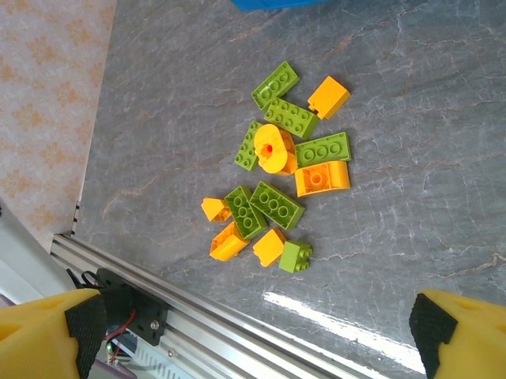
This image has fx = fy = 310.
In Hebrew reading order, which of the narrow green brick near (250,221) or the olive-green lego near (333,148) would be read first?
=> The olive-green lego
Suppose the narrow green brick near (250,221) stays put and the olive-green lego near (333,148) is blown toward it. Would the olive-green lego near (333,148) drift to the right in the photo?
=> No
